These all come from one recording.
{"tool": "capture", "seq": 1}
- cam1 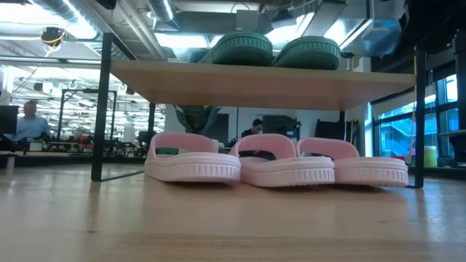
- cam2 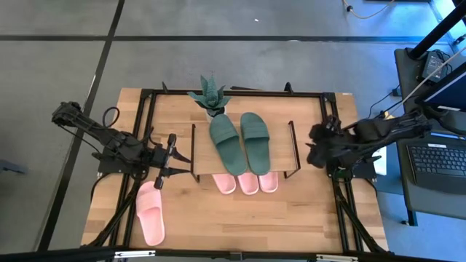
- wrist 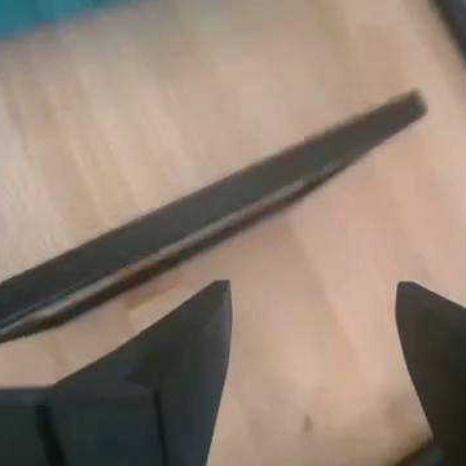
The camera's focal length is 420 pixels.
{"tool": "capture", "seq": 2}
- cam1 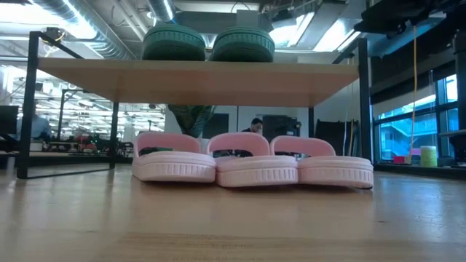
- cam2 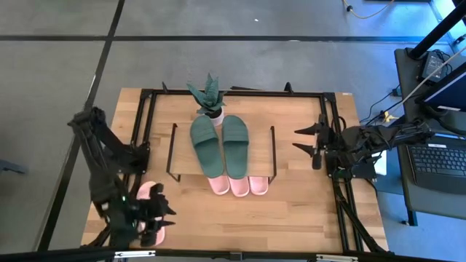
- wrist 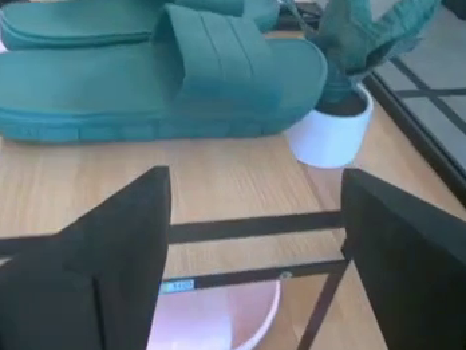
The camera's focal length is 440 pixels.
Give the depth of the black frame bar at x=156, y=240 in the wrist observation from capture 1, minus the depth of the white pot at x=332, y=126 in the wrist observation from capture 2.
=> -32.9 cm
